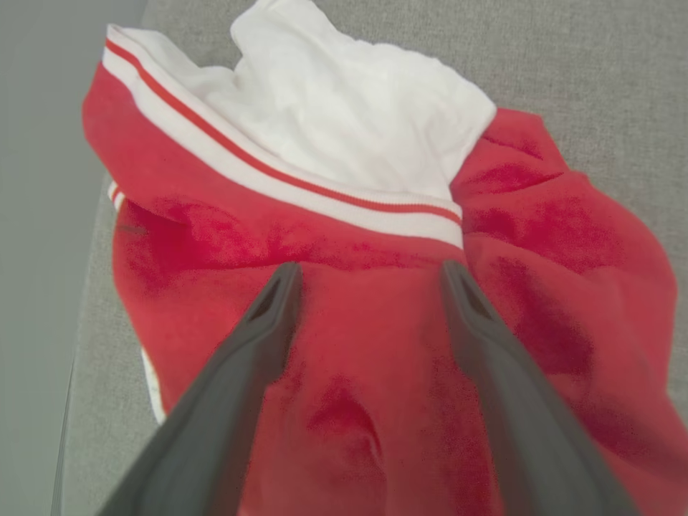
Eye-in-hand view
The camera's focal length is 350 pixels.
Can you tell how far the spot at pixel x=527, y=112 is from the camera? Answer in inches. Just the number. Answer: 5.5
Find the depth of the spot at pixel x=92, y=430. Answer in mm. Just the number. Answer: 204
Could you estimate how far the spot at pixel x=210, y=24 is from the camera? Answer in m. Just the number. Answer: 0.195
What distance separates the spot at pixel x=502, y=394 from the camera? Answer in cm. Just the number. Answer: 6.5
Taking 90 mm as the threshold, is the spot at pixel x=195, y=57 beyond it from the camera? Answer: Yes
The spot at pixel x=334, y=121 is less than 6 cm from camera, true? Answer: No
